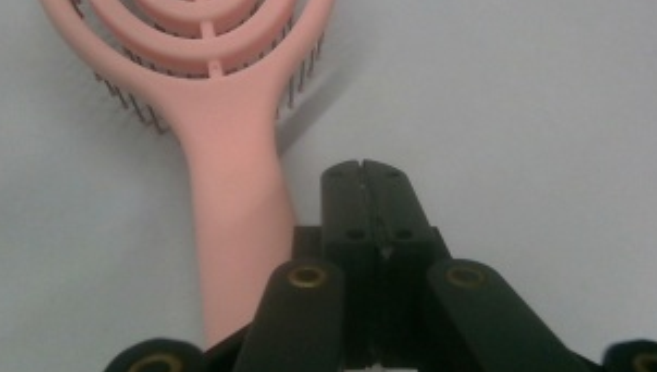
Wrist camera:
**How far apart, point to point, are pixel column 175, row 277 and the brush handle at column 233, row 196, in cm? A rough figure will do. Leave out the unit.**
3

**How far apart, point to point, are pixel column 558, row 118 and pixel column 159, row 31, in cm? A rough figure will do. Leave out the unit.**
13

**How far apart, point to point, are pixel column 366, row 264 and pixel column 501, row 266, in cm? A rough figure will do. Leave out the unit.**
8

